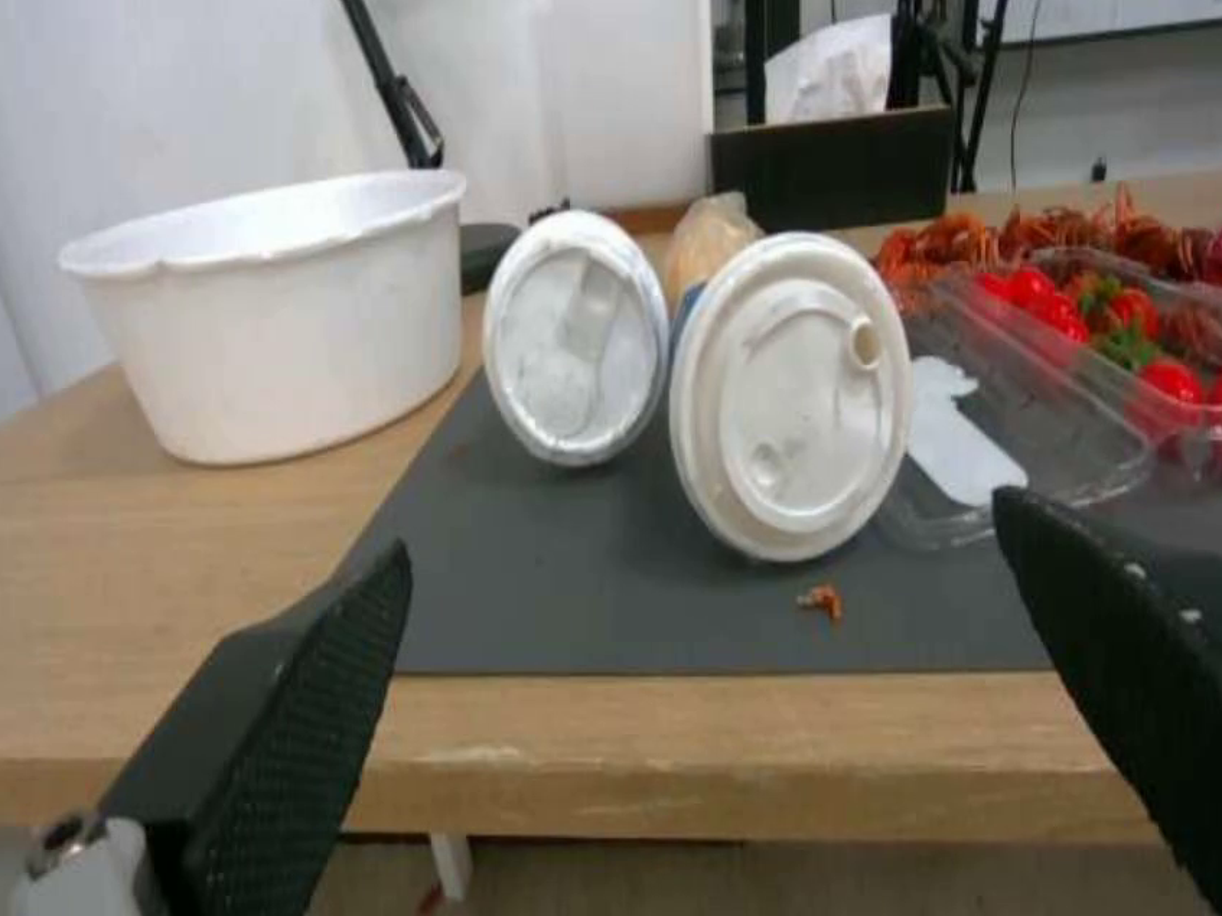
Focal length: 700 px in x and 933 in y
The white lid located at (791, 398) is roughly 0.084 m across.
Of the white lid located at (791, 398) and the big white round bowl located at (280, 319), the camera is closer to the white lid.
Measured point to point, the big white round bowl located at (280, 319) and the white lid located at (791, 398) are 0.263 m apart.
